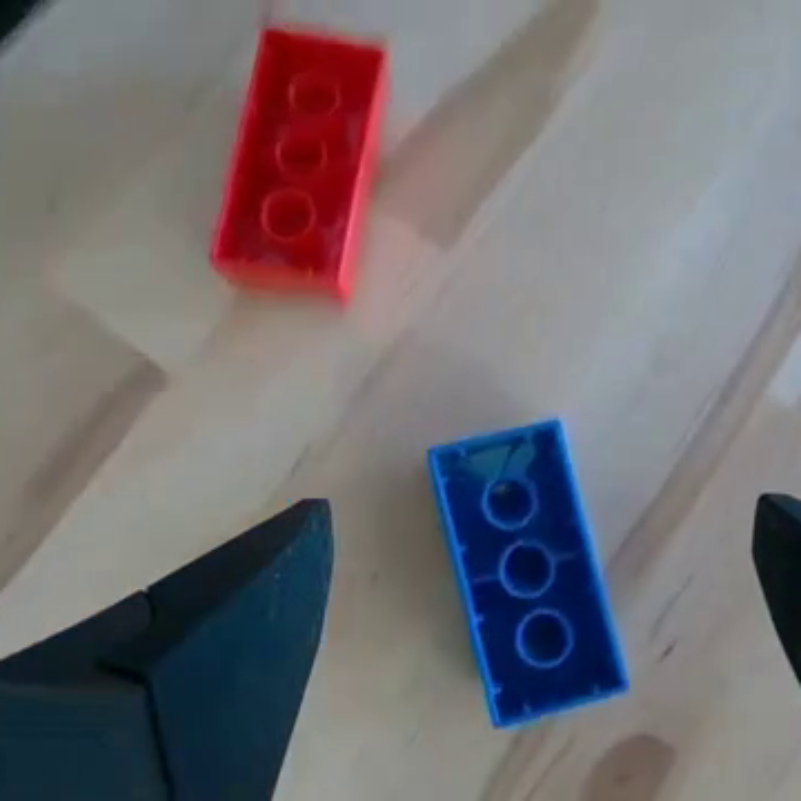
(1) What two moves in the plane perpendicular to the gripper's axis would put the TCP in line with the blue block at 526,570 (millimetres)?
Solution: 1 millimetre to the left; 39 millimetres down
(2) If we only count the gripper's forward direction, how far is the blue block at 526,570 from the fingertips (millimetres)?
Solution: 47 millimetres
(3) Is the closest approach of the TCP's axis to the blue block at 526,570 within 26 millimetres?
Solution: no
